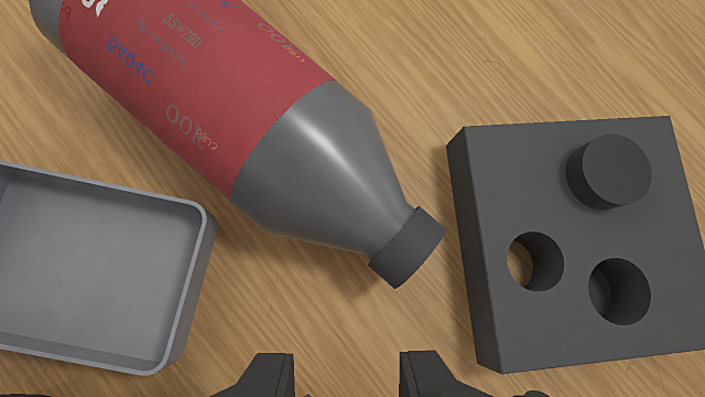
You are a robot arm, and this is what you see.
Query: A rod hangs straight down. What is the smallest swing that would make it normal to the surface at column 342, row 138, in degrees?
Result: 31
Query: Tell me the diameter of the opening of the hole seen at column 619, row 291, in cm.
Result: 2.7
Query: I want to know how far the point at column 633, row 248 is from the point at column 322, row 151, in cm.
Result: 13.8
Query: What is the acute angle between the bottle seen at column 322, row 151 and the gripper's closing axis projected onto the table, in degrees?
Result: 41
